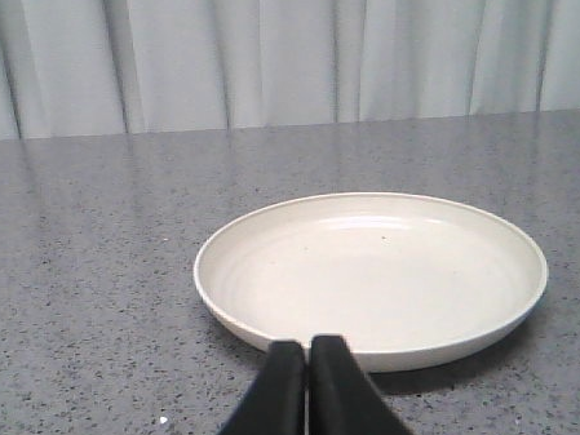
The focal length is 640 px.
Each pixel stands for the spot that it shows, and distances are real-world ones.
the point at (39, 303) to the point at (85, 141) straight line: 38.2 cm.
farther item, the point at (8, 349) vs the point at (243, 254): The point at (243, 254).
closest to lens, the point at (85, 141) or the point at (39, 303): The point at (39, 303).
deeper of the point at (397, 342) and the point at (407, 12): The point at (407, 12).
the white plate near (371, 274) depth: 39.3 cm.
camera-to-point at (88, 333) distance: 36.1 cm.
